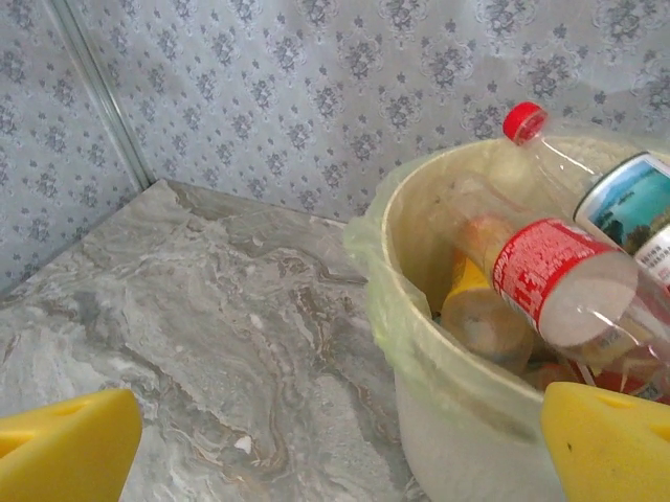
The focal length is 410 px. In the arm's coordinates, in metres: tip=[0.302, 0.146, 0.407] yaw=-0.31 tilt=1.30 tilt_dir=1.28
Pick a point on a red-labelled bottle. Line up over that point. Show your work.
Red-labelled bottle: pixel (546, 274)
Where the gripper would land: below the image
Error right in the image ≈ 0.107 m
Error up in the image ≈ 0.109 m
Image right, in the arm's axes = (cos(yaw), sin(yaw)) = (cos(-0.31), sin(-0.31)) = (0.952, -0.305)
Image up, in the arm's axes = (-sin(yaw), cos(yaw)) = (0.305, 0.952)
Move = error right · image right + error up · image up = 0.107 · (0.952, -0.305) + 0.109 · (0.305, 0.952) = (0.135, 0.071) m
New position = tip + move = (0.302, 0.146) + (0.135, 0.071) = (0.437, 0.217) m
Length of the move = √(0.135² + 0.071²) = 0.153 m
Lined up to begin with (within 0.02 m)? 0.153 ≥ 0.02, so no
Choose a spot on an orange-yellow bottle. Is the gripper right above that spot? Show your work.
Orange-yellow bottle: pixel (482, 310)
Where the gripper would land: below the image
Error right in the image ≈ 0.092 m
Error up in the image ≈ 0.144 m
Image right, in the arm's axes = (cos(yaw), sin(yaw)) = (cos(-0.31), sin(-0.31)) = (0.952, -0.305)
Image up, in the arm's axes = (-sin(yaw), cos(yaw)) = (0.305, 0.952)
Move = error right · image right + error up · image up = 0.092 · (0.952, -0.305) + 0.144 · (0.305, 0.952) = (0.132, 0.109) m
New position = tip + move = (0.302, 0.146) + (0.132, 0.109) = (0.434, 0.255) m
Length of the move = √(0.132² + 0.109²) = 0.171 m
Lined up (within 0.02 m)? 0.171 ≥ 0.02, so no
